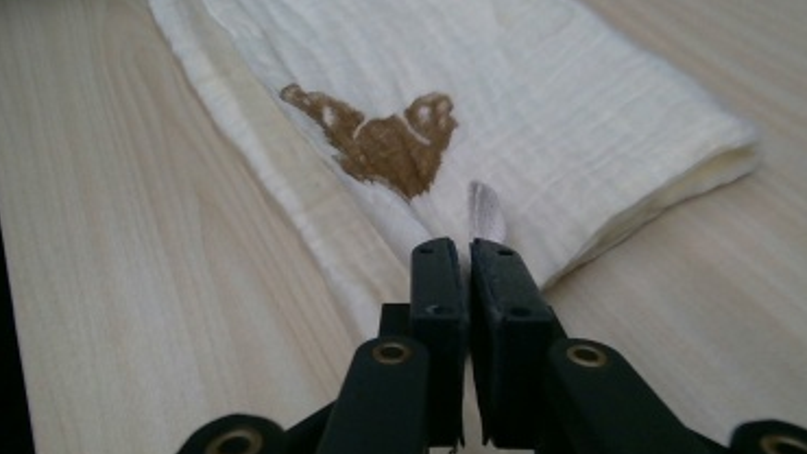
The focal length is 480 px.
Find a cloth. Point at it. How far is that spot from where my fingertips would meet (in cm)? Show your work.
Where the fingertips would meet: pixel (451, 269), depth ≈ 11.2 cm
Cloth: pixel (448, 84), depth ≈ 18.9 cm
Forward = object depth - fingertip depth = 18.9 - 11.2 = 7.7 cm
Right of the fingertips ≈ 0.5 cm
Down from the fingertips ≈ -6.9 cm
Straight-line distance = √(forward² + right² + down²) = √(7.7² + 0.5² + (-6.9)²) = 10.4 cm
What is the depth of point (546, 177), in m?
0.158
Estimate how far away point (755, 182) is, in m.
0.156
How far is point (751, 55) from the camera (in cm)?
18.7
